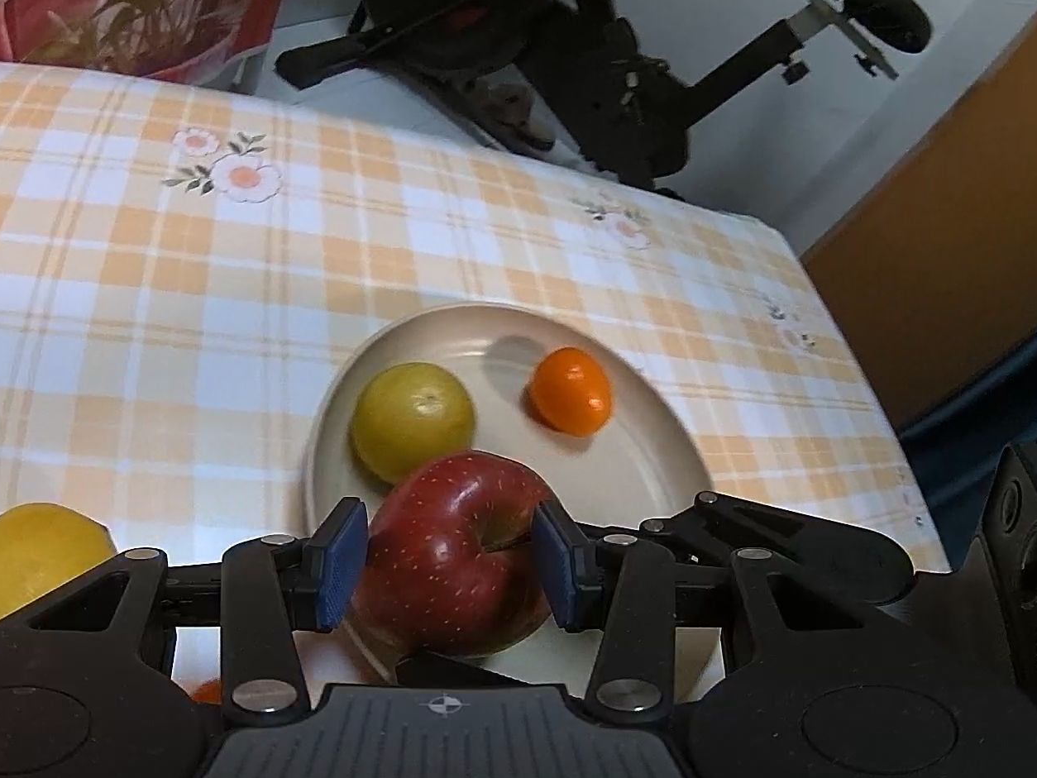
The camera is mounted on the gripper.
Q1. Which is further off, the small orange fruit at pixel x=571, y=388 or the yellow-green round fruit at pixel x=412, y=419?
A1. The small orange fruit, I'd say.

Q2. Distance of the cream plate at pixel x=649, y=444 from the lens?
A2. About 0.298 meters from the camera.

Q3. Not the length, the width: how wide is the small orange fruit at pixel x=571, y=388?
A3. Close to 0.042 meters.

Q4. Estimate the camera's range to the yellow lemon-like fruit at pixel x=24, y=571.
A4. I'd say 0.125 meters.

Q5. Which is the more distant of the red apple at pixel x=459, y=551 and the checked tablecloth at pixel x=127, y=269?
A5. That would be the checked tablecloth.

